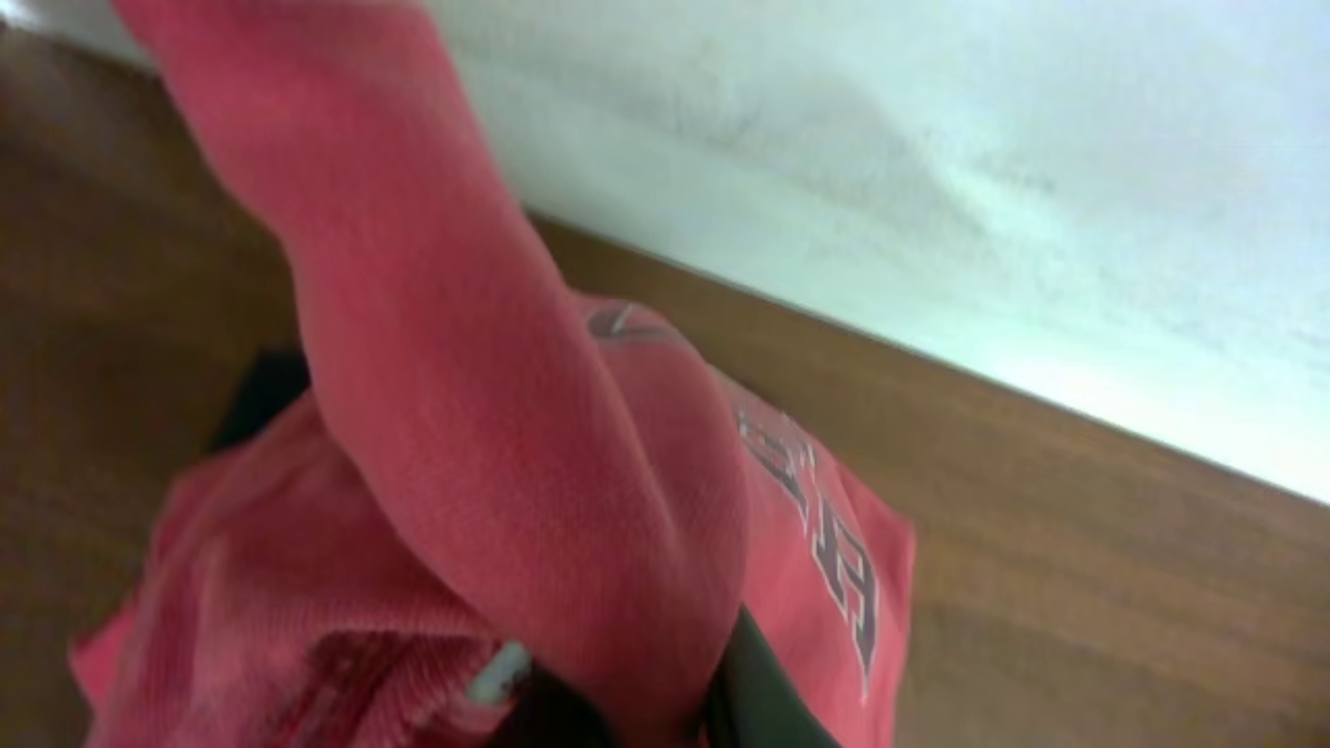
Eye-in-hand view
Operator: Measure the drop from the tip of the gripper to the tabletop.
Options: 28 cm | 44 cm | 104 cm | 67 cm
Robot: 28 cm
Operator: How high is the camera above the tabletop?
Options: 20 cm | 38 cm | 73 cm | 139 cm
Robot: 38 cm
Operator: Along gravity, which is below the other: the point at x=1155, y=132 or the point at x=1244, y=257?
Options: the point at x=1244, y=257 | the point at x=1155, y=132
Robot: the point at x=1244, y=257
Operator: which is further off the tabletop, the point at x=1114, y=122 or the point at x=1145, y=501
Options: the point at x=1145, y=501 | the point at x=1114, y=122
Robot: the point at x=1114, y=122
